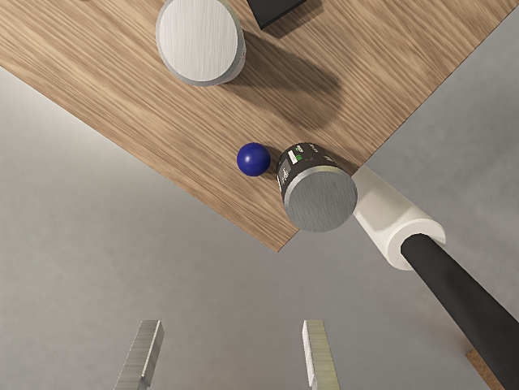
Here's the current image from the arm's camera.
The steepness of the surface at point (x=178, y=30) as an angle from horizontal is 0°.
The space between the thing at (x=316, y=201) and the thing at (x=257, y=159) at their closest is 1.1 centimetres.
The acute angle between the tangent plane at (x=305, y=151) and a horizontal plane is 90°.
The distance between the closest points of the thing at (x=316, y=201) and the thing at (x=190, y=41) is 10.7 centimetres.
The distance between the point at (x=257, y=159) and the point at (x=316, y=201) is 9.2 centimetres.
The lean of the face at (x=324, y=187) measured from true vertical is 90°.
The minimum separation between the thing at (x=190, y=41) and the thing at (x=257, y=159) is 7.4 centimetres.
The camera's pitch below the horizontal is 67°.
